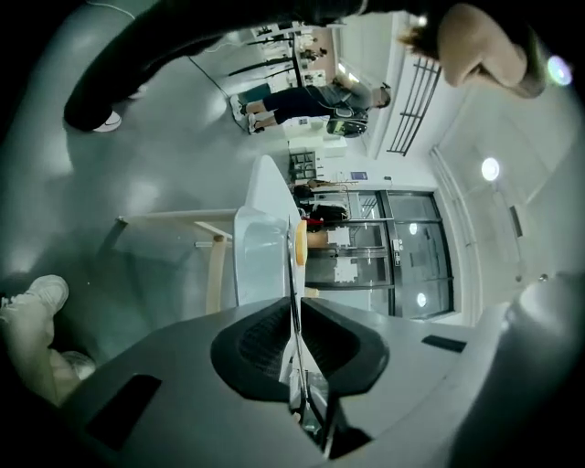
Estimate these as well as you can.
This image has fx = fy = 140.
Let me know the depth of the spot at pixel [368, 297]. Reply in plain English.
The spot at pixel [368, 297] appears at a camera distance of 2.73 m.
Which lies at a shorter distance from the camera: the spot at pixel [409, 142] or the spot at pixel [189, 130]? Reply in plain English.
Comparing the spot at pixel [409, 142] and the spot at pixel [189, 130], the smaller distance from the camera belongs to the spot at pixel [189, 130].
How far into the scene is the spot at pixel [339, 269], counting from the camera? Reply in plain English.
The scene depth at the spot at pixel [339, 269] is 3.05 m.
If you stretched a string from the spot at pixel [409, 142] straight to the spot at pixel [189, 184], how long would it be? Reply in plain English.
The segment joining the spot at pixel [409, 142] and the spot at pixel [189, 184] has a length of 5.08 m.
